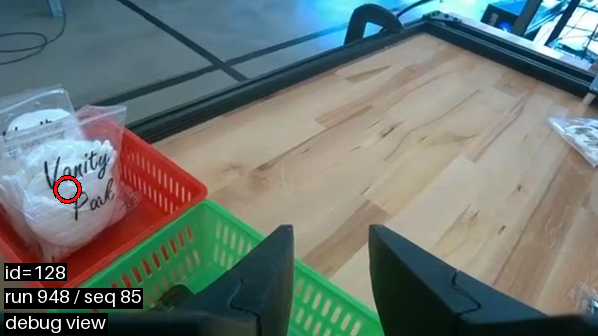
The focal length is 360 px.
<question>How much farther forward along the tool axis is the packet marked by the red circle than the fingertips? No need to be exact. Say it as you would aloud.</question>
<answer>twelve centimetres</answer>
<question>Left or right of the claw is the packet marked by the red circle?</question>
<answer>left</answer>
